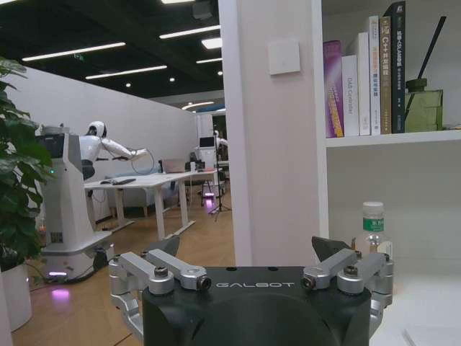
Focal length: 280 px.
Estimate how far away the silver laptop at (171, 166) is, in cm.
454.7
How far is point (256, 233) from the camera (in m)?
0.881
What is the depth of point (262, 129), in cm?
83.7
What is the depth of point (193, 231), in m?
3.580
